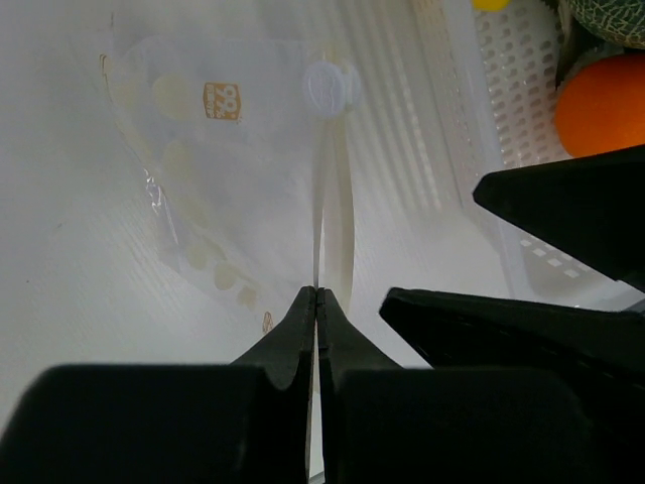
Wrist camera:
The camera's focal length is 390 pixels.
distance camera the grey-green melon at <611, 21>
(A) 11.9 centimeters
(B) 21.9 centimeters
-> (B) 21.9 centimeters
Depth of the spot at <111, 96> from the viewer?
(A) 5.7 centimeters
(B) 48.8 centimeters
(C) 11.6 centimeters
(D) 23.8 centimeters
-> (D) 23.8 centimeters
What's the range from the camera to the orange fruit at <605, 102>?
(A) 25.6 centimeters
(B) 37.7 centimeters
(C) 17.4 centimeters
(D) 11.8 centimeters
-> (A) 25.6 centimeters
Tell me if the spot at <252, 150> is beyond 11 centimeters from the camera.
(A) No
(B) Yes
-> (B) Yes
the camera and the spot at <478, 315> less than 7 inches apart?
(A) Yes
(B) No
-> (A) Yes
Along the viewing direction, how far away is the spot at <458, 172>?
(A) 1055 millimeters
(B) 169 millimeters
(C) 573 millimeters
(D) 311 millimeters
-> (D) 311 millimeters
